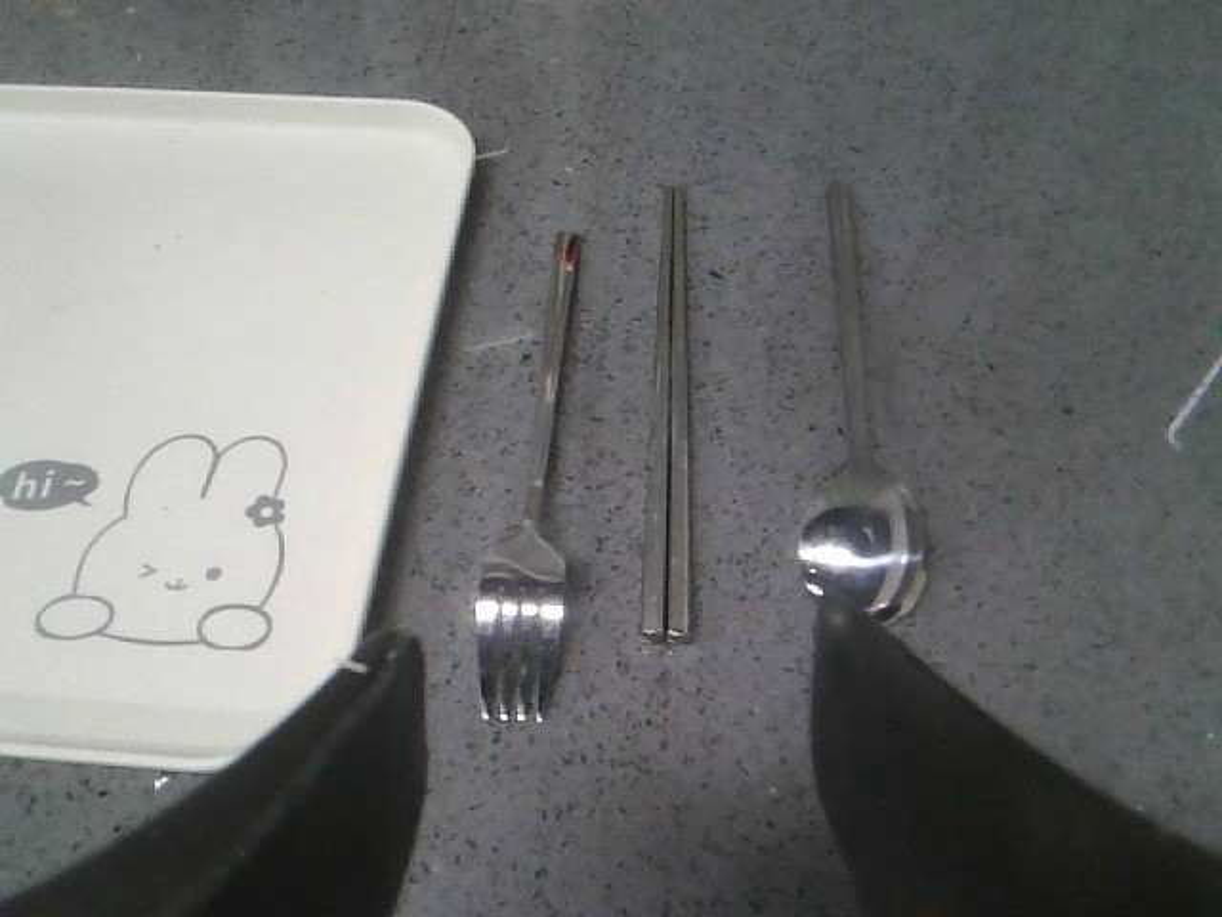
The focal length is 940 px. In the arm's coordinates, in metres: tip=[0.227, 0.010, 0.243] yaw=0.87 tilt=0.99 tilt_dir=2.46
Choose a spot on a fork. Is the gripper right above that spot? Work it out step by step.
Fork: at (524, 577)
Where the gripper would land: (655, 906)
Gap right in the picture ≈ -0.033 m
Gap up in the picture ≈ 0.083 m
Picture right, in the arm's axes = (cos(yaw), sin(yaw)) = (cos(0.87), sin(0.87)) = (0.645, 0.764)
Picture up, in the arm's axes = (-sin(yaw), cos(yaw)) = (-0.764, 0.645)
Move = gap right × picture right + gap up × picture up = -0.033 × (0.645, 0.764) + 0.083 × (-0.764, 0.645) = (-0.085, 0.028) m
Goal = tip + move = (0.227, 0.010) + (-0.085, 0.028) = (0.142, 0.038) m
Distance to move = √((-0.085)² + 0.028²) = 0.089 m
Lined up (within 0.02 m)? 0.089 ≥ 0.02, so no
